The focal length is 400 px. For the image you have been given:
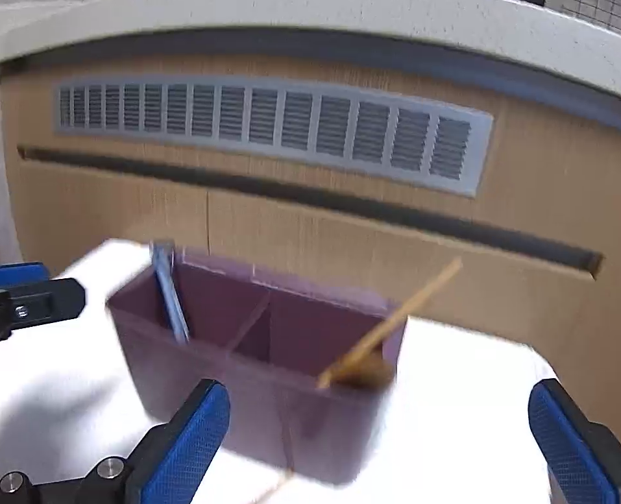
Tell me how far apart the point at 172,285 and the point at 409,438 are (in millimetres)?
212

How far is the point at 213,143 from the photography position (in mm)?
417

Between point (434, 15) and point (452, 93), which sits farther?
point (452, 93)

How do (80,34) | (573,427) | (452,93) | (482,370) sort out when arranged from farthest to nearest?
(80,34), (482,370), (452,93), (573,427)

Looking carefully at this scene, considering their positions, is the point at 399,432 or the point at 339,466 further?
the point at 399,432

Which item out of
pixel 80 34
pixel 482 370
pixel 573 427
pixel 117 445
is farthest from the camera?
pixel 80 34

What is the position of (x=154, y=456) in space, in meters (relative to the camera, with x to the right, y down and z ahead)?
(-0.037, 0.045, 0.077)

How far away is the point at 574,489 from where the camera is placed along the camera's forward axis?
2.57 inches

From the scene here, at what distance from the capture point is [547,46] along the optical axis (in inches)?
9.78

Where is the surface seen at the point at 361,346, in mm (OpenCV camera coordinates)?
(30, 57, 234)

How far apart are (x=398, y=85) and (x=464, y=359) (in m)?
0.267

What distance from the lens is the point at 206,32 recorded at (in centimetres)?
36.8

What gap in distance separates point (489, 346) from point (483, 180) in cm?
17.2

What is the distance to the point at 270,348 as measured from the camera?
0.944ft

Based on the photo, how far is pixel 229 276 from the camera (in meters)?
0.278

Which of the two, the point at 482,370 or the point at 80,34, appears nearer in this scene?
the point at 482,370

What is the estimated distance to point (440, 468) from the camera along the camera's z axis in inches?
9.87

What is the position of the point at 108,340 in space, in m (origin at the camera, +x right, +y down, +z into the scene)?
(-0.198, 0.081, 0.346)

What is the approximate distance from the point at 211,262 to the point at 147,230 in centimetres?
26.5

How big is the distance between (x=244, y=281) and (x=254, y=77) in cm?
21.7

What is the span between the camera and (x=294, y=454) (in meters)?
0.229

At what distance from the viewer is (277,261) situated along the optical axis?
17.88 inches

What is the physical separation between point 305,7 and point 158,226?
32.2 centimetres
